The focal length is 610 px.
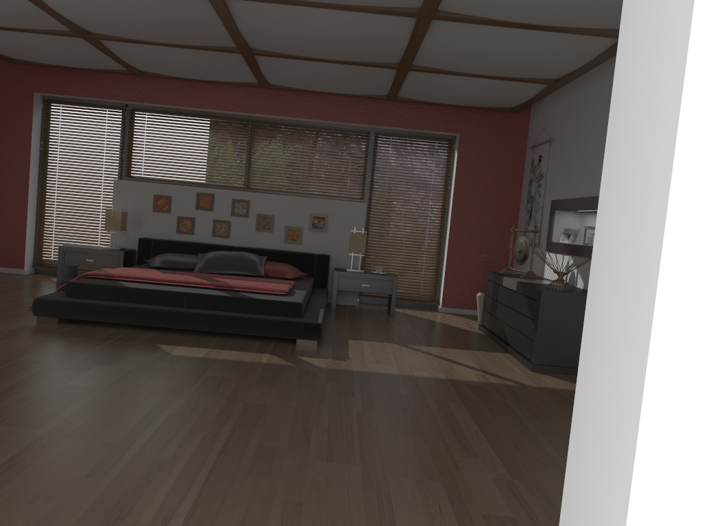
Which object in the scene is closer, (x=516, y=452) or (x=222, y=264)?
(x=516, y=452)

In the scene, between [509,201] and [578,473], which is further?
[509,201]

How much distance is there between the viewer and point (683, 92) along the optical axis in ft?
2.38

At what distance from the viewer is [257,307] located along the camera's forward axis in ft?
15.6

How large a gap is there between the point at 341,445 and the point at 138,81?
224 inches

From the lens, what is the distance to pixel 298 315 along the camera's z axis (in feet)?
15.6

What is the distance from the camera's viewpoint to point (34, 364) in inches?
137

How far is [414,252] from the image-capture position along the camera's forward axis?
7.34m

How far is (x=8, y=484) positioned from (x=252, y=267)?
13.9ft

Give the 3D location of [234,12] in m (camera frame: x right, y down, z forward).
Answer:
(-0.82, -1.77, 4.30)

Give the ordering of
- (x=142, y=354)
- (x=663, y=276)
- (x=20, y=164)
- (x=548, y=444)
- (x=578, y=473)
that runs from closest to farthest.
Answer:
(x=663, y=276) → (x=578, y=473) → (x=548, y=444) → (x=142, y=354) → (x=20, y=164)

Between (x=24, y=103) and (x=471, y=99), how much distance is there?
16.5 ft

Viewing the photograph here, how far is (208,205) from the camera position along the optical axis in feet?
22.9

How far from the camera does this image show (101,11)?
4.43 meters

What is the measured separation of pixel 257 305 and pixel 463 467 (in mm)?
2558

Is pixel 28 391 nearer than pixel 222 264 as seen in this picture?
Yes

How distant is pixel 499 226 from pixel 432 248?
2.72 feet

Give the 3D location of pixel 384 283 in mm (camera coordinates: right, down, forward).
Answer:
(363, 228, 6634)

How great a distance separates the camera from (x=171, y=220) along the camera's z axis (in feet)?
22.9

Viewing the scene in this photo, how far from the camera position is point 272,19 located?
4.30 meters

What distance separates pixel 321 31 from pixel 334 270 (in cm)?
319

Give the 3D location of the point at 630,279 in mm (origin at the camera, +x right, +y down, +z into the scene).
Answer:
(372, 22, 809)

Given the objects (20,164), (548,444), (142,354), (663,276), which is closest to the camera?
(663,276)
